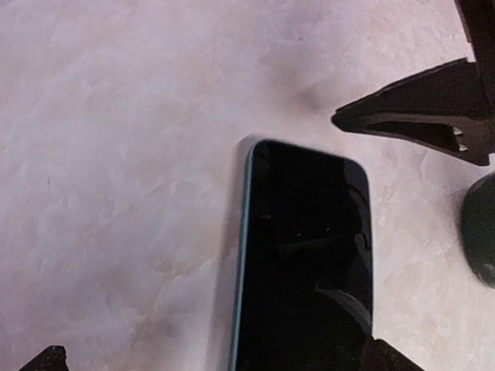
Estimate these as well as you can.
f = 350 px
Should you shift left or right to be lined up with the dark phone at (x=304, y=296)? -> Right.
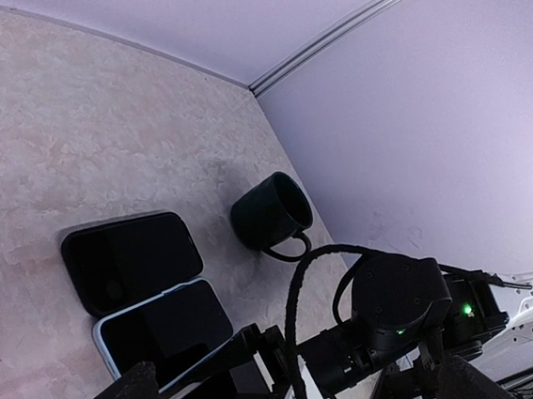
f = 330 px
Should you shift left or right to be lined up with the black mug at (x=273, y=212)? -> Left.
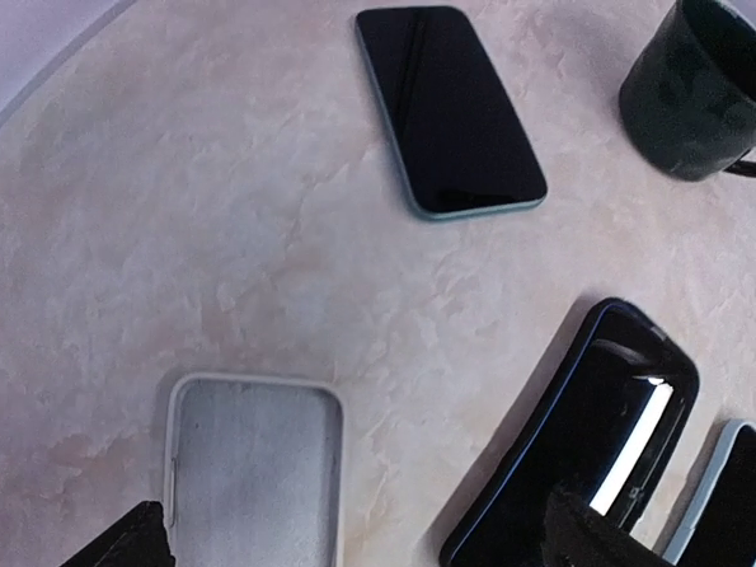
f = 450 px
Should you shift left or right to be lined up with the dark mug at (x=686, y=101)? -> Right.
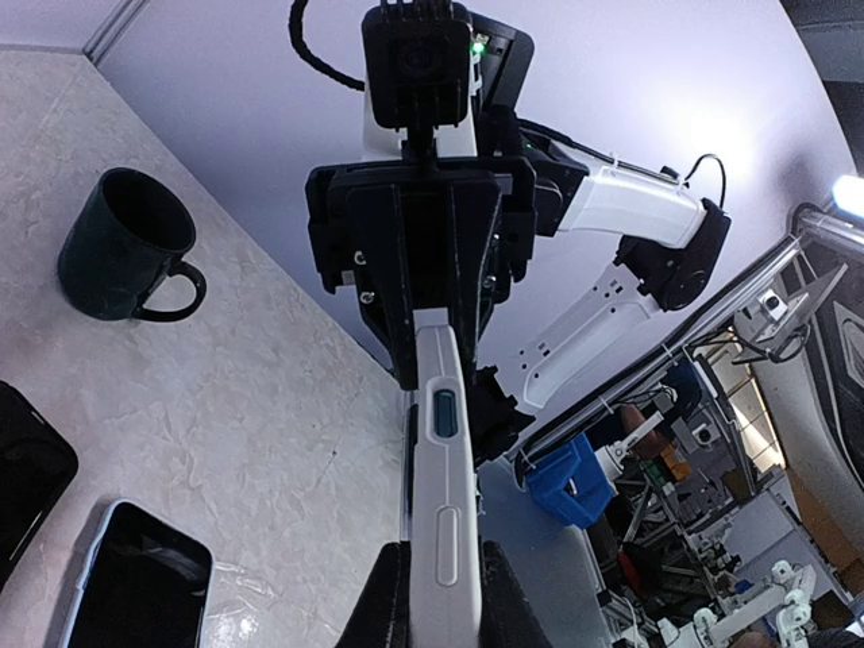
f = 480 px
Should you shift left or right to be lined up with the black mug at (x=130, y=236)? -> Left.
